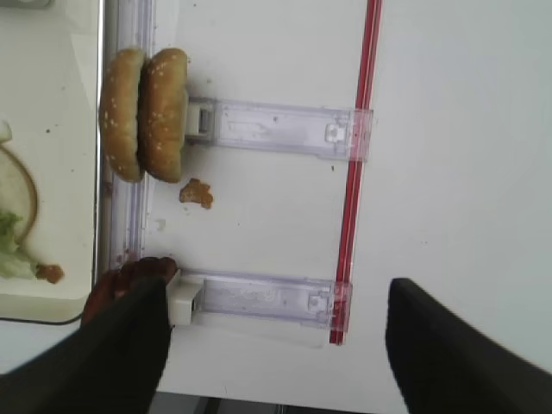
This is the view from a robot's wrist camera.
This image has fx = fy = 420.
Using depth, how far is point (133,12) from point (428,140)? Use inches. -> Approximately 9.3 in.
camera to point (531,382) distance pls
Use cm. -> Approximately 6.9 cm.
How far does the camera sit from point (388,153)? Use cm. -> Approximately 31.7 cm.
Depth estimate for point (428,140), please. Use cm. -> Approximately 31.5 cm.
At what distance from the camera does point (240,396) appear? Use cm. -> Approximately 34.2 cm.
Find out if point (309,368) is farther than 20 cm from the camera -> Yep.
